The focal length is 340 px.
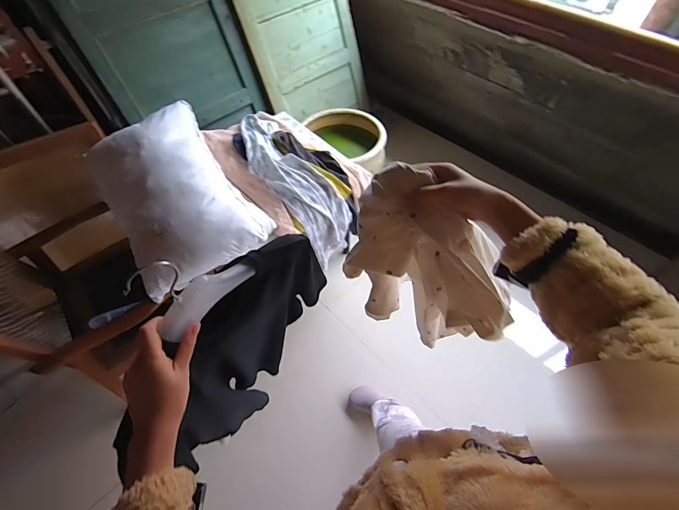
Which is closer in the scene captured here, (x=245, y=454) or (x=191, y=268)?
(x=191, y=268)

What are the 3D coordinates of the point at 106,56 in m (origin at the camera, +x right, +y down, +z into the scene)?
(-0.984, -0.840, 1.441)

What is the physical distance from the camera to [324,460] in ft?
5.228

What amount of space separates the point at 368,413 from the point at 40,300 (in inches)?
52.28

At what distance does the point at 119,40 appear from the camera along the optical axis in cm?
145.6

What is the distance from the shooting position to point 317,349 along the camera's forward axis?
1.681m

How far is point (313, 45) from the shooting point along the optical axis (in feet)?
6.662

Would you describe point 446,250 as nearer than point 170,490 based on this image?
No

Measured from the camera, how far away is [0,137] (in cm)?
136.5

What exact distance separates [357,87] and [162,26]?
4.010ft

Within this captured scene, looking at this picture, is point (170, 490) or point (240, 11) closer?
point (170, 490)

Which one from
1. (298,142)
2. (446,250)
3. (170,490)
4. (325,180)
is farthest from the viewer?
(298,142)

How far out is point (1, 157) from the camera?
52.12 inches

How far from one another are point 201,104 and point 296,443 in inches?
68.28

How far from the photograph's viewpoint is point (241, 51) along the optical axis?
1.793 metres

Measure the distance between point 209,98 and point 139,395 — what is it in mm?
1717

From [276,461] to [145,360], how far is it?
148.0cm

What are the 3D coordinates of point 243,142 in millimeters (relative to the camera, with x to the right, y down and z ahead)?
(-394, -461, 1393)

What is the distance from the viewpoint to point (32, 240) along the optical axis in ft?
4.027

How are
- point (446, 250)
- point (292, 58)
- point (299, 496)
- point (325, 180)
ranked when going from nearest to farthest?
point (446, 250), point (325, 180), point (299, 496), point (292, 58)

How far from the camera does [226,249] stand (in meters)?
1.055

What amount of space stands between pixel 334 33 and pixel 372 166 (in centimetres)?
93.4

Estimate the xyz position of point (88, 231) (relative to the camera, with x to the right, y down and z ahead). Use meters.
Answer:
(-1.142, -0.109, 1.552)
